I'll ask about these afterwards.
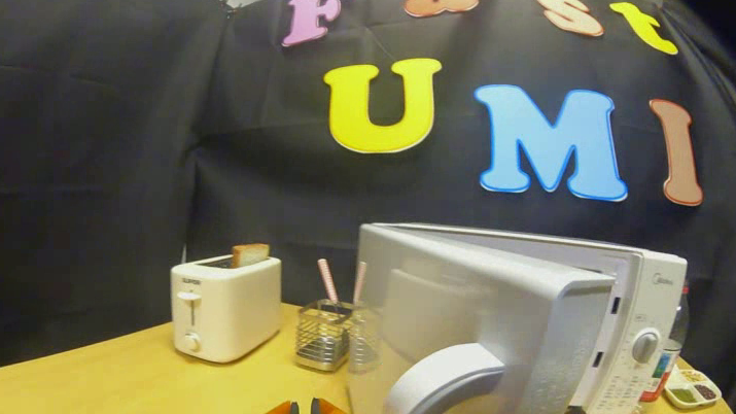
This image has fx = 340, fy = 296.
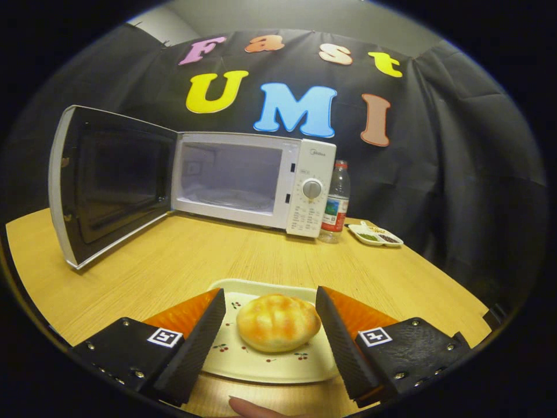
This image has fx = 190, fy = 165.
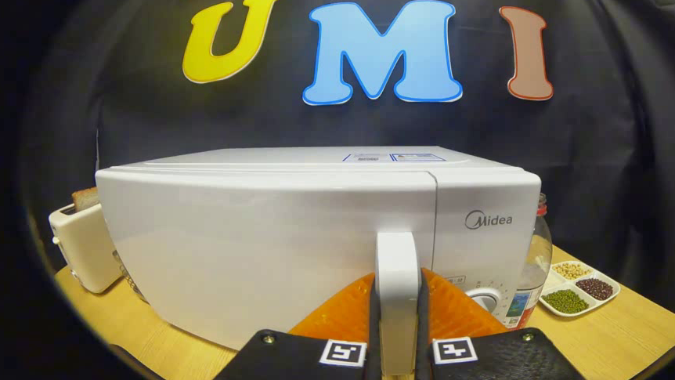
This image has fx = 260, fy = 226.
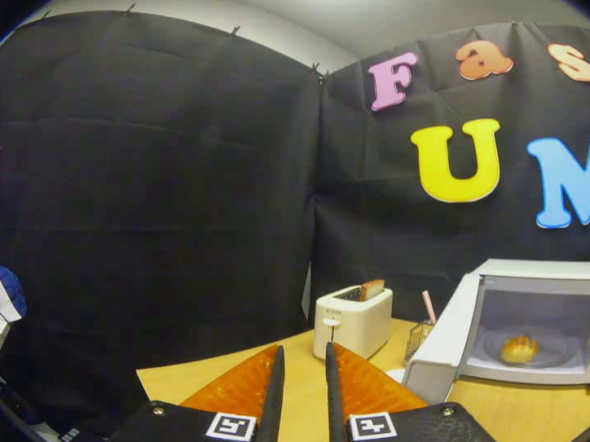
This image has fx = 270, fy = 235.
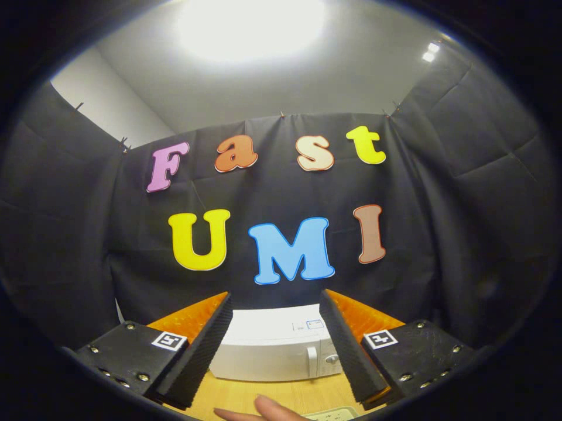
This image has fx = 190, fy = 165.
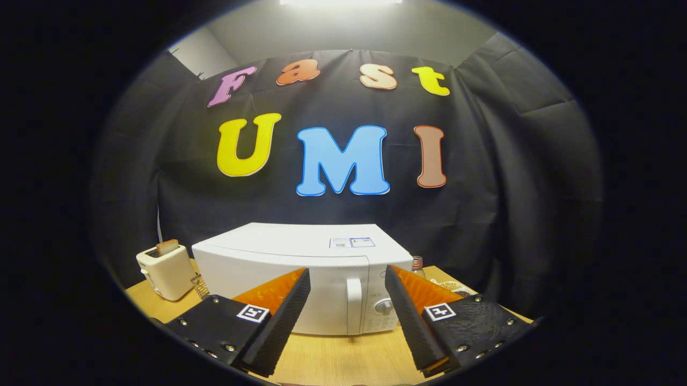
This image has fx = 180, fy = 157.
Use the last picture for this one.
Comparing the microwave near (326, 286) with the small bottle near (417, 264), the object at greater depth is the small bottle.
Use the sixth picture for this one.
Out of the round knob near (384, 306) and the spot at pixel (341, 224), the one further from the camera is the spot at pixel (341, 224).
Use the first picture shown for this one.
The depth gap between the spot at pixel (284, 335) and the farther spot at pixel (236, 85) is 36.4 cm.
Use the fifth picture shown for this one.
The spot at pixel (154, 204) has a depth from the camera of 79.7 cm.
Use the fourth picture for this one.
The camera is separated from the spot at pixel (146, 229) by 68.9 cm.
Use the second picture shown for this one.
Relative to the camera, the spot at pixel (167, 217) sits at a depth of 44.2 cm.
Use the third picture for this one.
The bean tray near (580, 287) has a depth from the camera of 23.3 cm.
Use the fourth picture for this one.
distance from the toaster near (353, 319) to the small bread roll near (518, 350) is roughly 32.8 cm
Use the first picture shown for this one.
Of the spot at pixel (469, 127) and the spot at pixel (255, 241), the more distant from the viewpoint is the spot at pixel (255, 241).
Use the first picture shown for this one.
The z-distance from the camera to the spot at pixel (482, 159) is 70.0 cm.
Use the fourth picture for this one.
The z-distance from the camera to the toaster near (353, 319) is 44.9 cm.
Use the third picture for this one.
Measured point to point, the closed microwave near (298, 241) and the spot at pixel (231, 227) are 4.5 cm apart.
